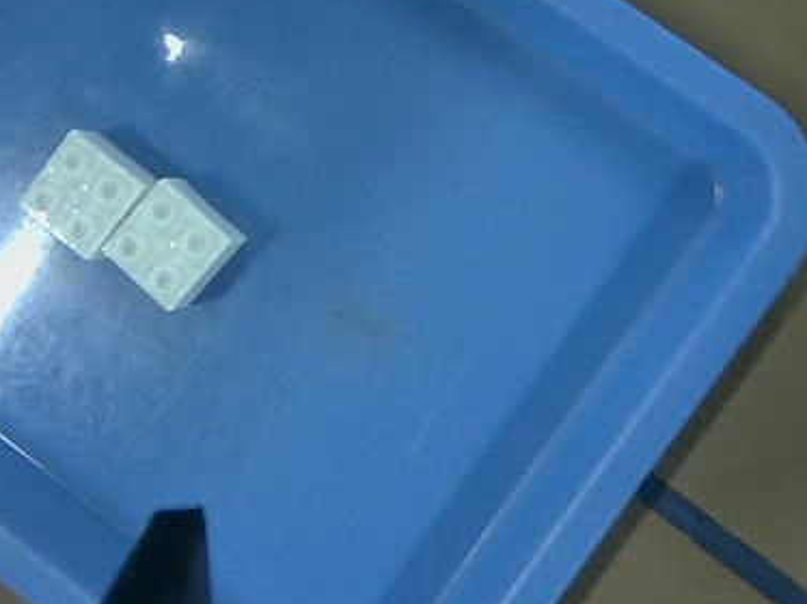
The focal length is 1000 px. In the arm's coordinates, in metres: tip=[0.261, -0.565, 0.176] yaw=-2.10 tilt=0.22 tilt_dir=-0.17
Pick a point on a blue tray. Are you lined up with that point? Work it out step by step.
Blue tray: at (523, 216)
Where the gripper would land: (516, 385)
Gap right in the picture ≈ 0.005 m
Gap up in the picture ≈ 0.057 m
Picture right, in the arm's axes = (cos(yaw), sin(yaw)) = (cos(-2.10), sin(-2.10)) = (-0.505, -0.863)
Picture up, in the arm's axes = (-sin(yaw), cos(yaw)) = (0.863, -0.505)
Move = gap right × picture right + gap up × picture up = 0.005 × (-0.505, -0.863) + 0.057 × (0.863, -0.505) = (0.047, -0.033) m
Goal = tip + move = (0.261, -0.565) + (0.047, -0.033) = (0.308, -0.598) m
Length of the move = √(0.047² + (-0.033)²) = 0.057 m
Lined up (within 0.02 m)? 0.057 ≥ 0.02, so no
